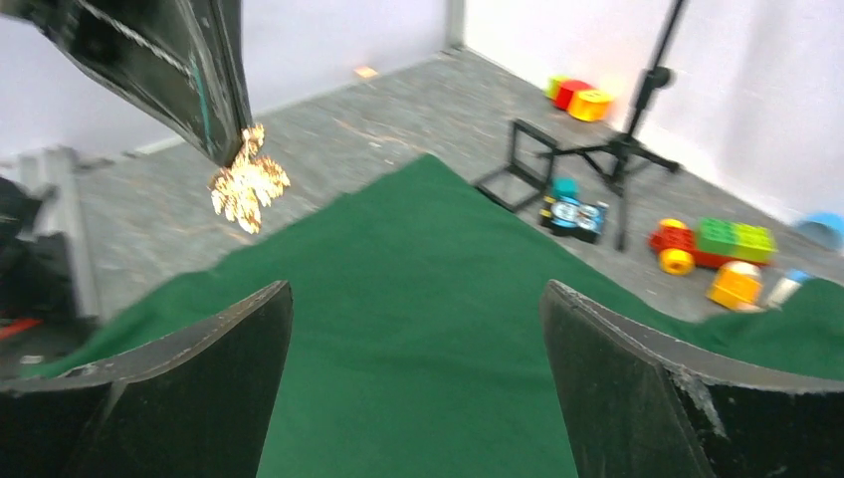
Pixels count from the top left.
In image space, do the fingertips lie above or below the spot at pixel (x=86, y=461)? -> above
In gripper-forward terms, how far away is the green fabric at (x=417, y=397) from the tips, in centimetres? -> about 4.6 centimetres
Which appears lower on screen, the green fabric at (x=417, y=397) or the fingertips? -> the green fabric at (x=417, y=397)
